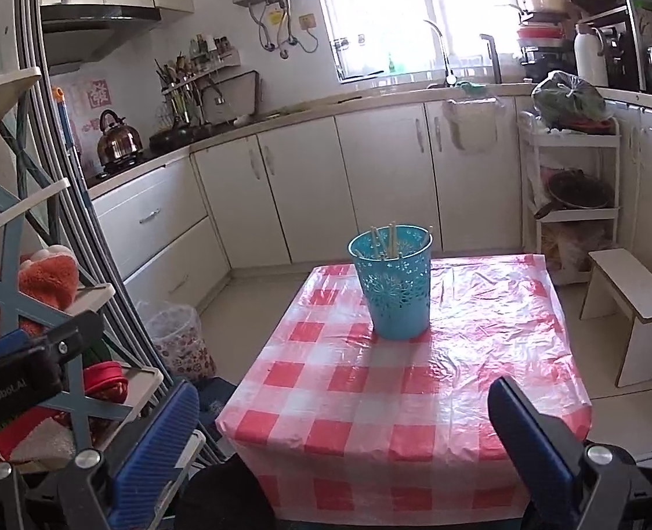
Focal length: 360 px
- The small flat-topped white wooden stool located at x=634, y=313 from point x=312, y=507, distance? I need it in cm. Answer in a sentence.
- That's roughly 88.9cm.
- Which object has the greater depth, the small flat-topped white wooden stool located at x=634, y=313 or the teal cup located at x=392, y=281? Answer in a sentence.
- The farther one is the small flat-topped white wooden stool.
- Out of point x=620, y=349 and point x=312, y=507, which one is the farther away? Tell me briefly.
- Looks like point x=620, y=349.
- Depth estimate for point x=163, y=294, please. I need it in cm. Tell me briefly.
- 142.6cm.
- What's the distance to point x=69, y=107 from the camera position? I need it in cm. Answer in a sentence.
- The camera is 140.1cm from point x=69, y=107.
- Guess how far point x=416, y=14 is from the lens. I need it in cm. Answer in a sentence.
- It's roughly 155.1cm from the lens.
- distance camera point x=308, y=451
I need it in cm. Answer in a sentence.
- The depth is 41.7cm.
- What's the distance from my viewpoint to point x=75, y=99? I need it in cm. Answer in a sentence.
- I'd estimate 143.0cm.
